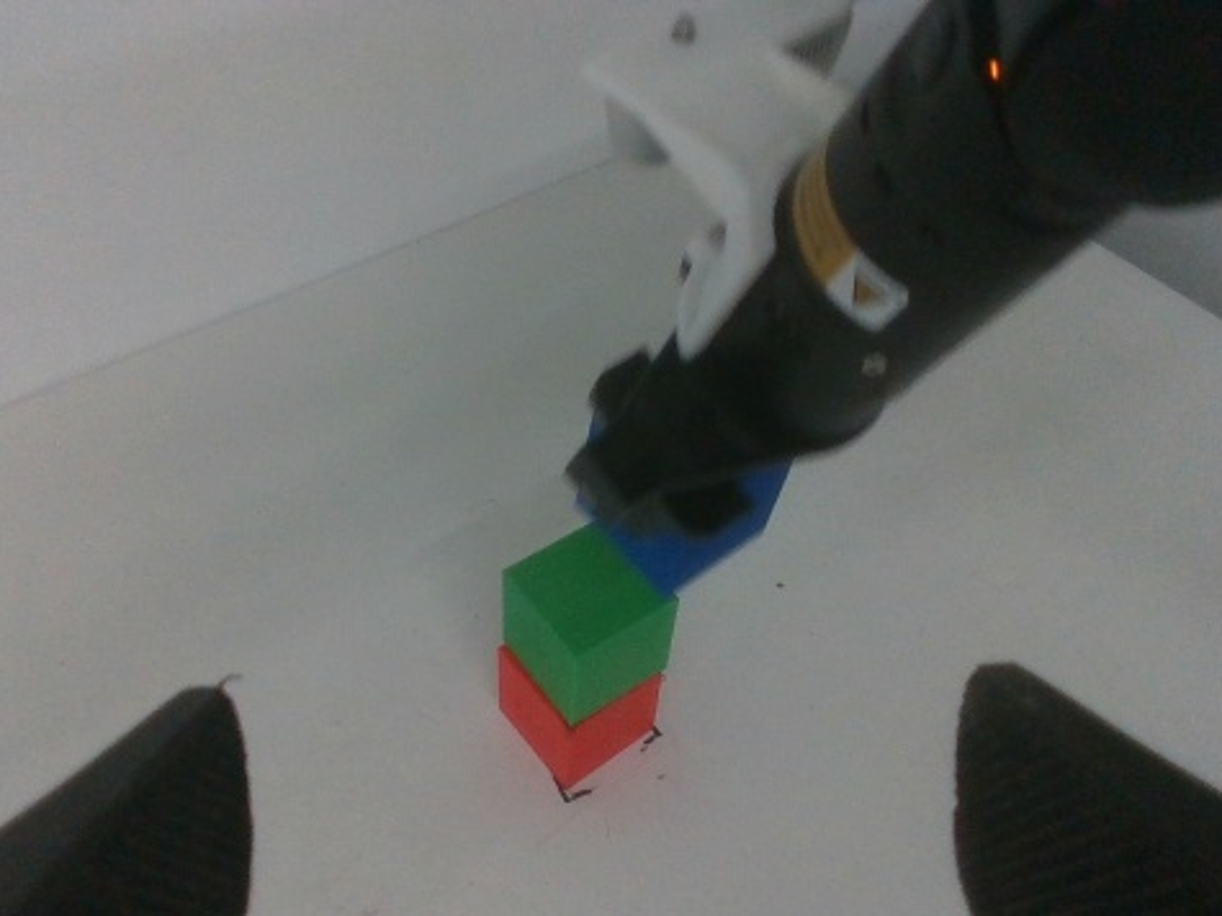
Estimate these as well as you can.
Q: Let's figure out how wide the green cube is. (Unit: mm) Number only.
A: 59
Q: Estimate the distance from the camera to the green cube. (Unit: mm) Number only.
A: 441
